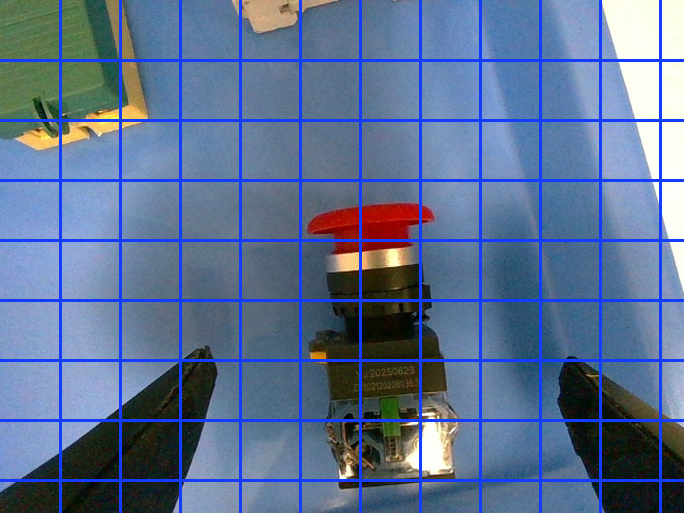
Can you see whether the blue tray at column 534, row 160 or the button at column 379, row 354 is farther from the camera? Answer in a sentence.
The blue tray is further away.

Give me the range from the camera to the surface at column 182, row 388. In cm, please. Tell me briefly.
Approximately 8.3 cm.

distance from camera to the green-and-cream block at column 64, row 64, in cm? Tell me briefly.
12.5 cm.

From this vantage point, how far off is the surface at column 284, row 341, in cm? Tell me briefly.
Roughly 14.6 cm.

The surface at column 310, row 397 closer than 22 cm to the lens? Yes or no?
yes

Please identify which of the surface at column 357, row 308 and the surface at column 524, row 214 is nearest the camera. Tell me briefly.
The surface at column 357, row 308, it seems.

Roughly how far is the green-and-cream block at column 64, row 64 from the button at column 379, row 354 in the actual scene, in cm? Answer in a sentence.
My estimate is 12.4 cm.

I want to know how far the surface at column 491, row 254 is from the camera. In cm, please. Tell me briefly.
Close to 14.4 cm.

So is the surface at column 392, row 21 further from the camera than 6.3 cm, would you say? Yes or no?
yes

